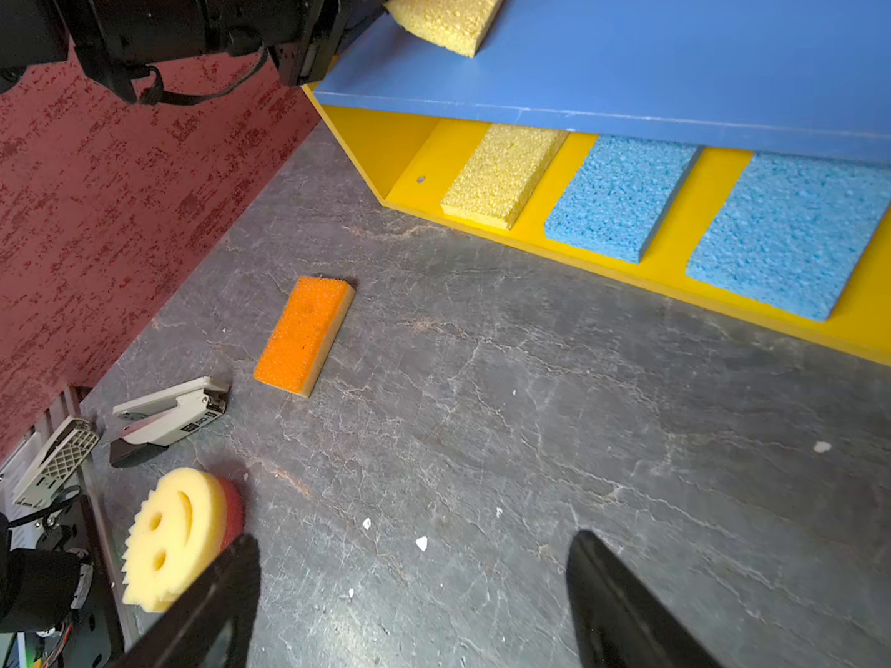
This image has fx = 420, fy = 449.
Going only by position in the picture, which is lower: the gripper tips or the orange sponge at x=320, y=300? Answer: The gripper tips are lower in the picture.
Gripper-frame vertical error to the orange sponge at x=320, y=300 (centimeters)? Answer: For the arm to point straight at the orange sponge at x=320, y=300, its up/down shift in the gripper's frame is 9 cm down.
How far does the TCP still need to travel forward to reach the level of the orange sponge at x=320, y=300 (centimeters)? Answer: About 33 cm.
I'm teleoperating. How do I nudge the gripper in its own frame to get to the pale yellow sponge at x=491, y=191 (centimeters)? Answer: Estimate: 8 cm to the right, 2 cm up and 33 cm forward.
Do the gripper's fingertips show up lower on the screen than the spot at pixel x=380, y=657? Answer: No.
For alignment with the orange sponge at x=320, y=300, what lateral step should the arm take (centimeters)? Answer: 9 cm to the left.
